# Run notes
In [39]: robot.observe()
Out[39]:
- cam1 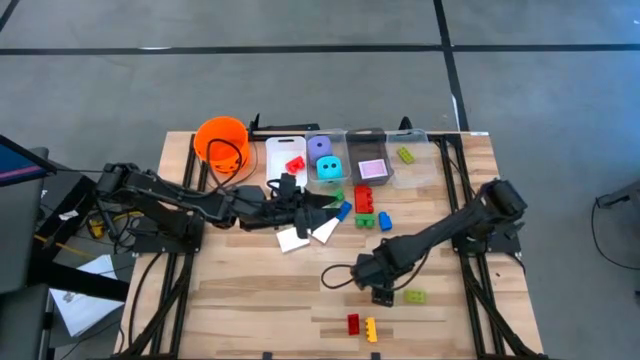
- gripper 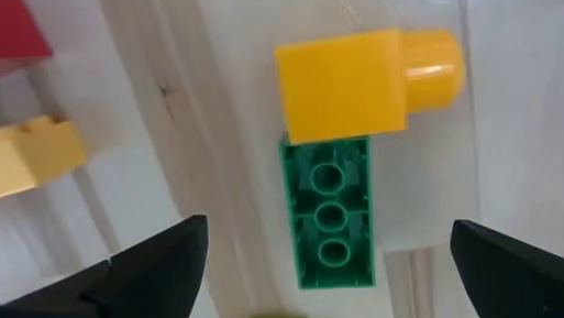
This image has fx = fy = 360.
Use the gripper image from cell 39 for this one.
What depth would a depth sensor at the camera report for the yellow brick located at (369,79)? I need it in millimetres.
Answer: 109
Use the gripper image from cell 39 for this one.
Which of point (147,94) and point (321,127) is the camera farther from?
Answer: point (147,94)
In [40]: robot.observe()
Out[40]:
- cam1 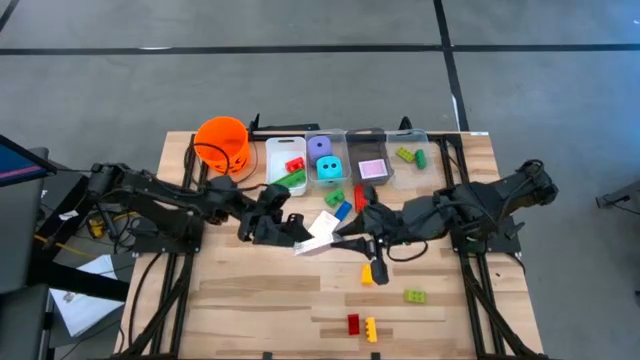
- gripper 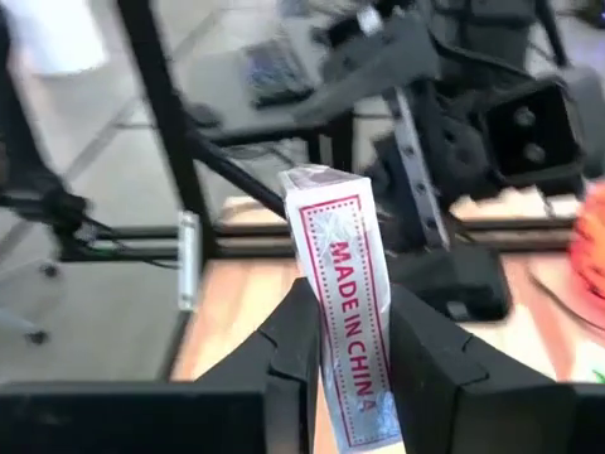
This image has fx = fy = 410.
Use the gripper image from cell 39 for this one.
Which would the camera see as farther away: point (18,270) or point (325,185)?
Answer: point (18,270)
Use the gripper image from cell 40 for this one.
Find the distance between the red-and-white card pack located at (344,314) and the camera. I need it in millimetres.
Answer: 93
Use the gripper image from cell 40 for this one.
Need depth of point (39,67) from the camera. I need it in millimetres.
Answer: 3724
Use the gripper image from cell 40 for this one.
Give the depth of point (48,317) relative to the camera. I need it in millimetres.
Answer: 1768
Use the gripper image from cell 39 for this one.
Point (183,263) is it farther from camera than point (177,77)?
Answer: No.
